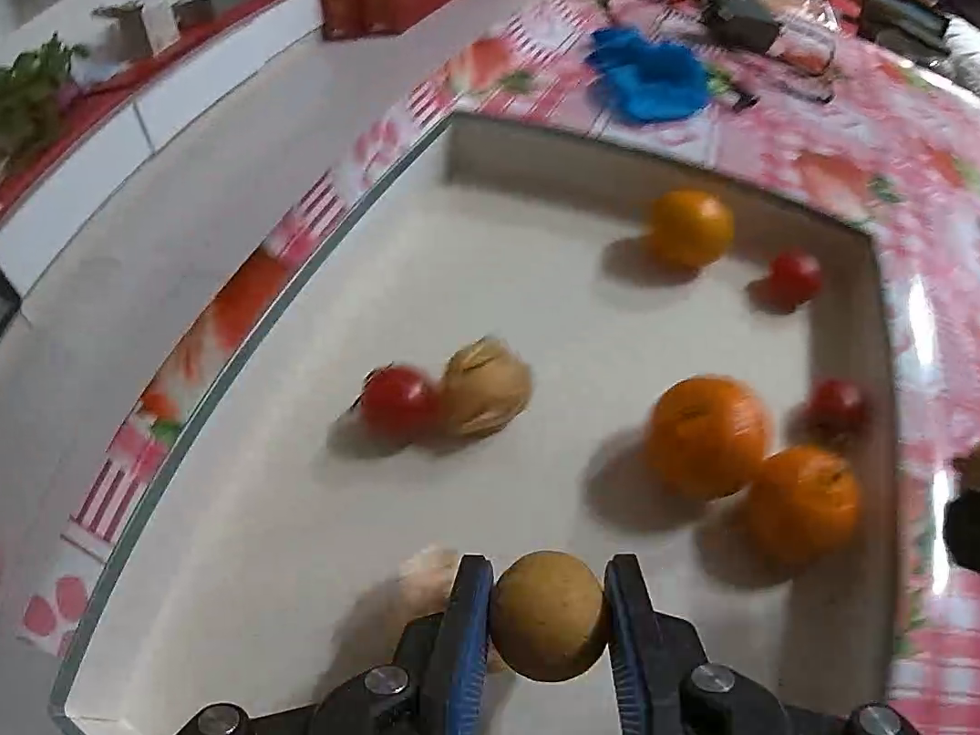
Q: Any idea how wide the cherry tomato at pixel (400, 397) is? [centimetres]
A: 2.6 centimetres
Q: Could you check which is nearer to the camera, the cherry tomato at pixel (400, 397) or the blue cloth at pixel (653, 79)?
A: The cherry tomato
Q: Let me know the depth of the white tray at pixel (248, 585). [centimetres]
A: 15.2 centimetres
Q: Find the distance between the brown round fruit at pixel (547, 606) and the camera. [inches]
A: 4.1 inches
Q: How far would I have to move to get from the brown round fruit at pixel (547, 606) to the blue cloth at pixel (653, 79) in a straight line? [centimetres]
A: 36.0 centimetres
